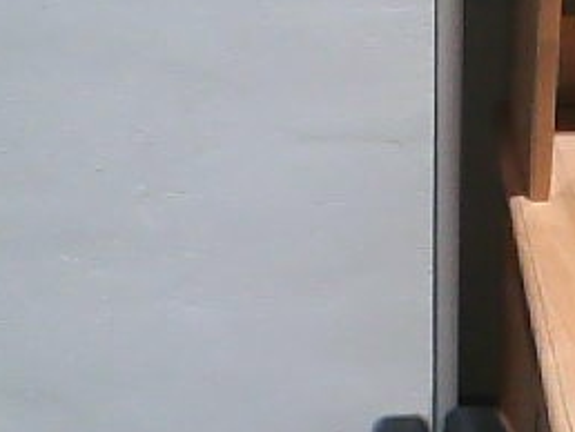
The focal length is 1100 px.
Q: How far apart are point (103,197) and point (388,239) in real space, point to point?
A: About 210 mm, straight-line.
Q: Point (413,72) to point (393,110), how far?
A: Estimated: 28 mm.
Q: Give an estimate of the distance between point (217,306) and point (132,283).
A: ~115 mm
Q: Order point (63,390) and point (393,110) by distance to the camera: which is closest?
A: That would be point (393,110).
Q: Depth reading at point (217,306)?
A: I'd say 746 mm.
Q: please estimate depth for point (413,72)
A: About 725 mm from the camera.
Q: 1300 mm: is point (103,197) farther than that from the camera? Yes or no?
A: No
